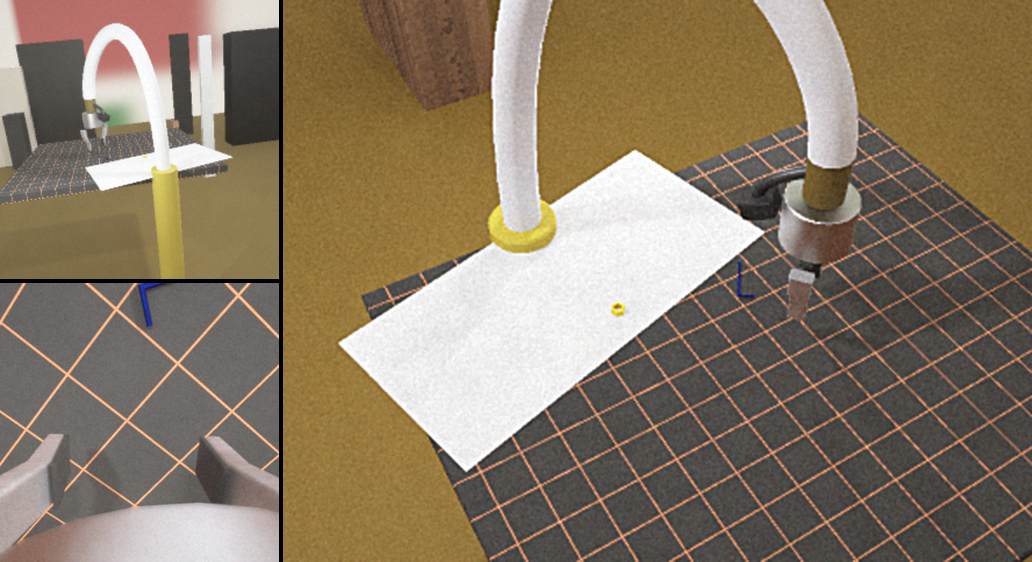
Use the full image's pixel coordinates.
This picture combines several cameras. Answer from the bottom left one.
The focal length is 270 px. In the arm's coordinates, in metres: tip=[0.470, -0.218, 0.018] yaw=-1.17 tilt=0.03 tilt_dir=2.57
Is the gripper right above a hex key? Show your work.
Hex key: at (144, 300)
Spot straight below the gripper: (131, 425)
Error right in the picture ≈ 0.005 m
Error up in the picture ≈ 0.073 m
Picture right, in the arm's axes = (cos(yaw), sin(yaw)) = (cos(-1.17), sin(-1.17)) = (0.390, -0.921)
Picture up, in the arm's axes = (-sin(yaw), cos(yaw)) = (0.921, 0.390)
Move = error right × picture right + error up × picture up = 0.005 × (0.390, -0.921) + 0.073 × (0.921, 0.390) = (0.069, 0.024) m
New position = tip + move = (0.470, -0.218) + (0.069, 0.024) = (0.539, -0.194) m
Distance to move = √(0.069² + 0.024²) = 0.073 m
Lined up (within 0.02 m)? 0.073 ≥ 0.02, so no
